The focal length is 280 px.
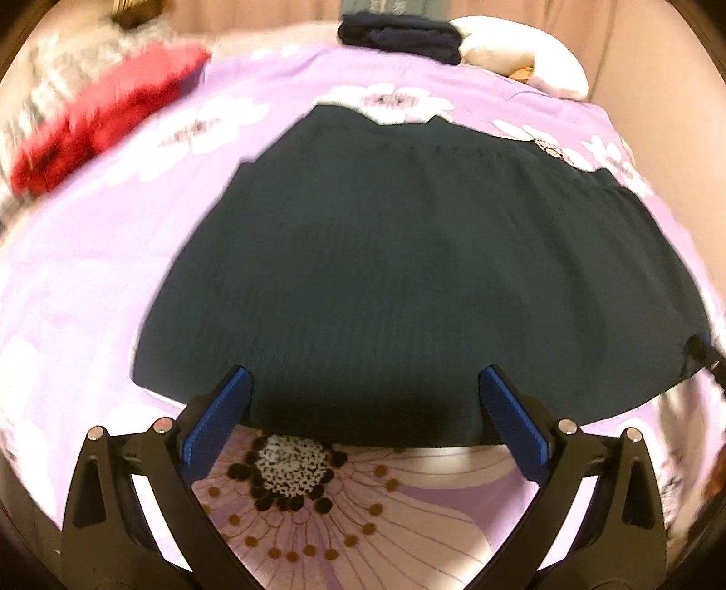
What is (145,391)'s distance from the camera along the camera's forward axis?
11.2 cm

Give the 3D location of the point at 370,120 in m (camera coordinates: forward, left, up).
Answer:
(0.276, -0.009, 0.191)

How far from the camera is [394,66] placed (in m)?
0.486

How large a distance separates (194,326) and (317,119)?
9.43 inches

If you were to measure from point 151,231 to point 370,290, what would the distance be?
0.203 meters

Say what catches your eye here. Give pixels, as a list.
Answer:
- purple flowered bedspread (91, 282)

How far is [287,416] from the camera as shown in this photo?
107mm

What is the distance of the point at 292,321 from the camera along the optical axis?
0.423ft

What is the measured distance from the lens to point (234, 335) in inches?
4.80

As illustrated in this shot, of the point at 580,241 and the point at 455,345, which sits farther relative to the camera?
the point at 580,241

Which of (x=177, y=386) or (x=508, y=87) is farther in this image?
(x=508, y=87)

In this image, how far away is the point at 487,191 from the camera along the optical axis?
0.200m

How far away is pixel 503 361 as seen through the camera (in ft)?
0.396

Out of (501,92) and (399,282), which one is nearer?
(399,282)

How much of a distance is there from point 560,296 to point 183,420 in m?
0.199

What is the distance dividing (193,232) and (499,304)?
0.604 ft

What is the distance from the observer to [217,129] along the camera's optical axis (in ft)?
1.061

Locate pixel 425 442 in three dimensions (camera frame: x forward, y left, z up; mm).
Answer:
(107, -27, -67)
